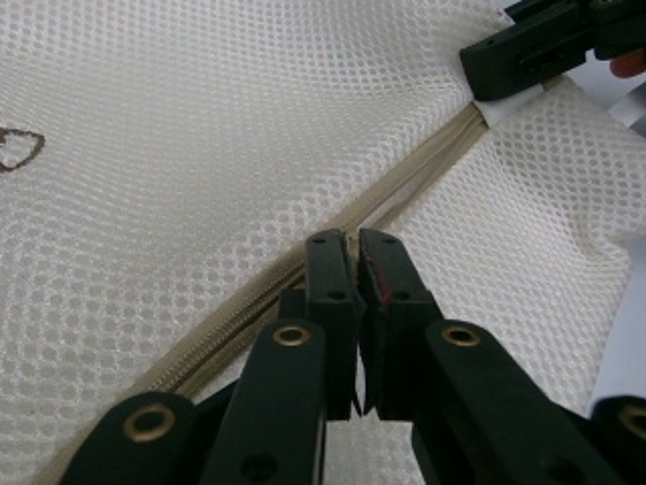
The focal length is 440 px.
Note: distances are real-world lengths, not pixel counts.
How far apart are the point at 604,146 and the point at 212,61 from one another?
0.580ft

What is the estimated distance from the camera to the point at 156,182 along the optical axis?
0.494 ft

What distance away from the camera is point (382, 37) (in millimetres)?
198

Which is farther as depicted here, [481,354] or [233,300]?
[233,300]

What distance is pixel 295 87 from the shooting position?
191 mm

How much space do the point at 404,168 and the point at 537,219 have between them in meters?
0.068

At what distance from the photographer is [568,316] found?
170 millimetres

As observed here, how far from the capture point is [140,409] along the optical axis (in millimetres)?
59

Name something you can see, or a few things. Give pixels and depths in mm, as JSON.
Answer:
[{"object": "zipper", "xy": [414, 176], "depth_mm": 179}]

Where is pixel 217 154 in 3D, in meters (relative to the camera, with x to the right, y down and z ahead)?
(-0.040, -0.033, 0.165)

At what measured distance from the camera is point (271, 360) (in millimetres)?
66

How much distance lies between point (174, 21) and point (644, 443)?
0.218m

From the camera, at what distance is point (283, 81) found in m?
0.192

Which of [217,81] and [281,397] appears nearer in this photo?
[281,397]

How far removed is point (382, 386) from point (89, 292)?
0.239 ft

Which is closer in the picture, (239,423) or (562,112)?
(239,423)

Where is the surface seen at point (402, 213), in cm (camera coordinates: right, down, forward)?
(3.1, -1.1, 17.2)

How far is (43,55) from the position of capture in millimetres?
172
